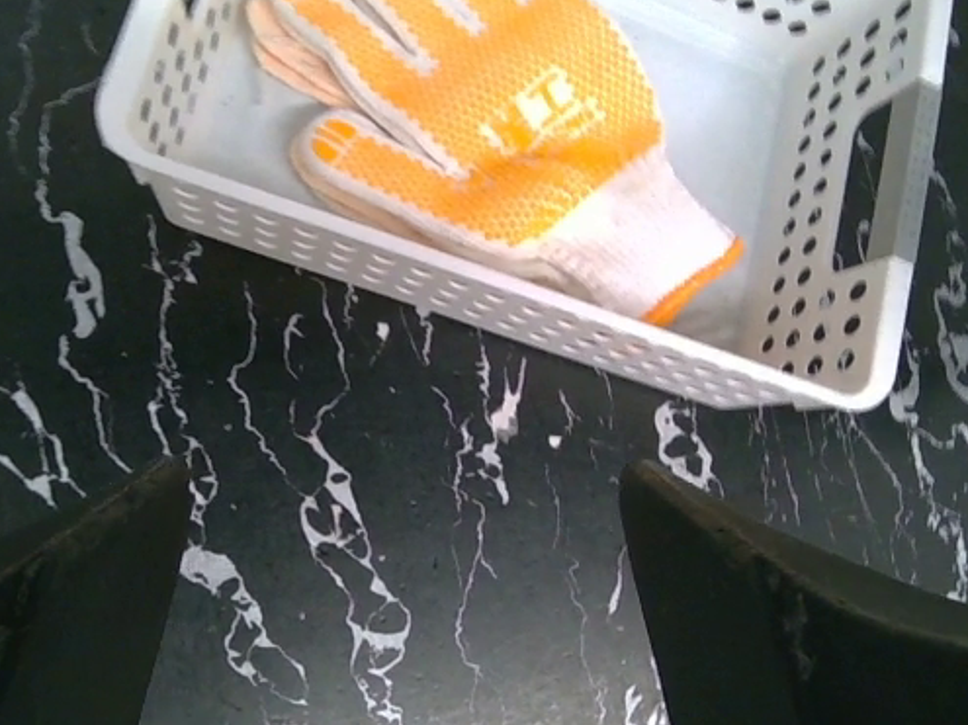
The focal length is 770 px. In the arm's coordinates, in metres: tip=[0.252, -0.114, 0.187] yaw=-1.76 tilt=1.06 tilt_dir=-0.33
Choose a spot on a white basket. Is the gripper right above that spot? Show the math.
White basket: at (777, 22)
Where the gripper would land: (307, 497)
Error right in the picture ≈ 0.219 m
Error up in the picture ≈ 0.232 m
Picture right, in the arm's axes = (cos(yaw), sin(yaw)) = (cos(-1.76), sin(-1.76)) = (-0.188, -0.982)
Picture up, in the arm's axes = (-sin(yaw), cos(yaw)) = (0.982, -0.188)
Move = error right × picture right + error up × picture up = 0.219 × (-0.188, -0.982) + 0.232 × (0.982, -0.188) = (0.187, -0.259) m
Target = tip + move = (0.252, -0.114) + (0.187, -0.259) = (0.439, -0.373) m
Length of the move = √(0.187² + (-0.259)²) = 0.319 m
Lined up (within 0.02 m)? 0.319 ≥ 0.02, so no
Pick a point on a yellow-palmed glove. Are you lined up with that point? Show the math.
Yellow-palmed glove: at (515, 147)
Where the gripper would land: (307, 497)
Error right in the picture ≈ 0.079 m
Error up in the picture ≈ 0.146 m
Picture right, in the arm's axes = (cos(yaw), sin(yaw)) = (cos(-1.76), sin(-1.76)) = (-0.188, -0.982)
Picture up, in the arm's axes = (-sin(yaw), cos(yaw)) = (0.982, -0.188)
Move = error right × picture right + error up × picture up = 0.079 × (-0.188, -0.982) + 0.146 × (0.982, -0.188) = (0.129, -0.105) m
Target = tip + move = (0.252, -0.114) + (0.129, -0.105) = (0.381, -0.219) m
Length of the move = √(0.129² + (-0.105)²) = 0.166 m
Lined up (within 0.02 m)? 0.166 ≥ 0.02, so no
